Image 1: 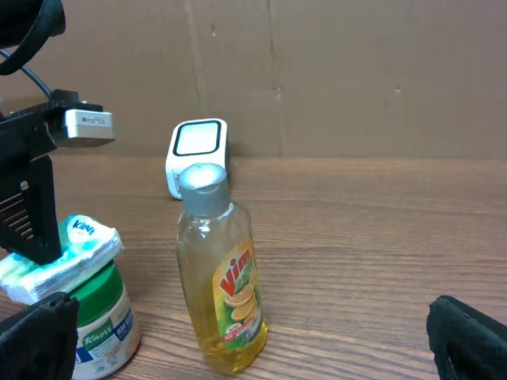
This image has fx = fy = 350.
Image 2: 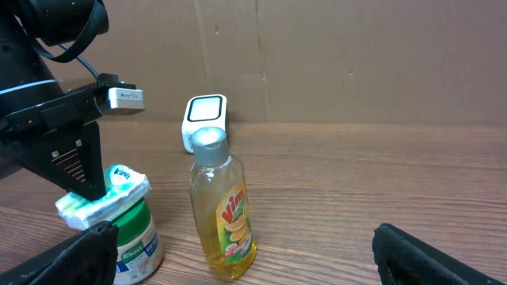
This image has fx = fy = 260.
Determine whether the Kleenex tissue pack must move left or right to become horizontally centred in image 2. right
